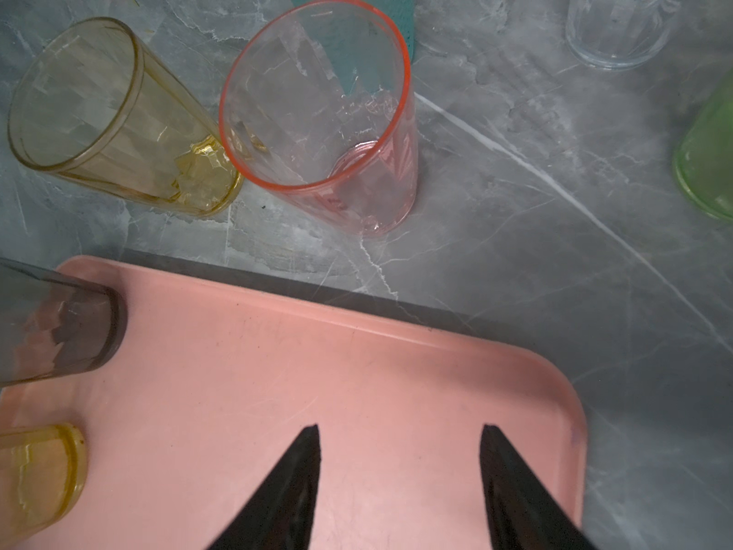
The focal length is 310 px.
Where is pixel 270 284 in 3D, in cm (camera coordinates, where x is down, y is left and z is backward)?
(0.6, 6.5, -22.2)

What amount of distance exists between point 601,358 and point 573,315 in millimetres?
24

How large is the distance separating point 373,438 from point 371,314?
6.5cm

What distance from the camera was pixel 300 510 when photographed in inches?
3.28

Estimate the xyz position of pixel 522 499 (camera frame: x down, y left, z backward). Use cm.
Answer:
(4.5, -3.4, -6.4)

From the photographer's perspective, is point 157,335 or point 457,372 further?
point 157,335

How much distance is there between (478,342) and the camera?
16.1 centimetres

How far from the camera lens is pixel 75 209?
0.29 m

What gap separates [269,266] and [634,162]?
0.775 ft

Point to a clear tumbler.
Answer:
(618, 33)

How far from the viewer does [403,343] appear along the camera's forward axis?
182 millimetres

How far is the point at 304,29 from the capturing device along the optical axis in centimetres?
13.9

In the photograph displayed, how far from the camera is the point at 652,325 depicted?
0.15 metres

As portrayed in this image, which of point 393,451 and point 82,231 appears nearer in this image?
point 393,451

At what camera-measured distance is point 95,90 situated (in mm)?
200

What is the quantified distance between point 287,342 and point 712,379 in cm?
22.9

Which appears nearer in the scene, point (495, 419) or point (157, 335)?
point (495, 419)

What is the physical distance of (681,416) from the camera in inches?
5.43
